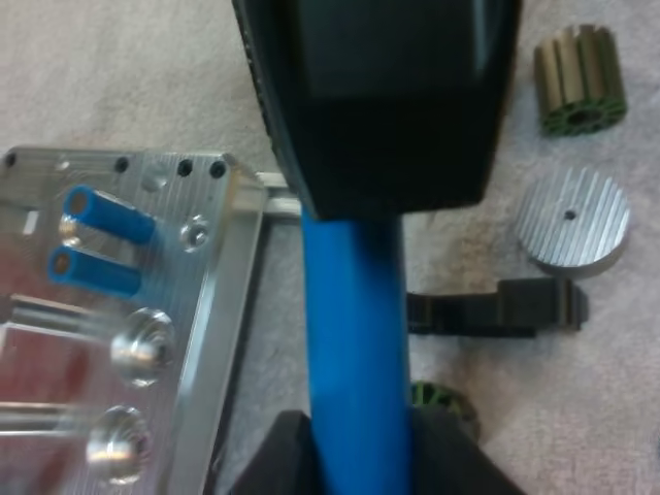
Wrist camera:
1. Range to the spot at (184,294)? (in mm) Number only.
320
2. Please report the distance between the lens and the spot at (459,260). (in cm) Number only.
32.6
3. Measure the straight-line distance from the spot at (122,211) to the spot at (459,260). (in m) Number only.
0.173
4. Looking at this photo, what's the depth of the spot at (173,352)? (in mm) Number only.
315
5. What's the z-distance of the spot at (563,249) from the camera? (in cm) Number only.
28.6
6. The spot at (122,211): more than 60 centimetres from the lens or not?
No.
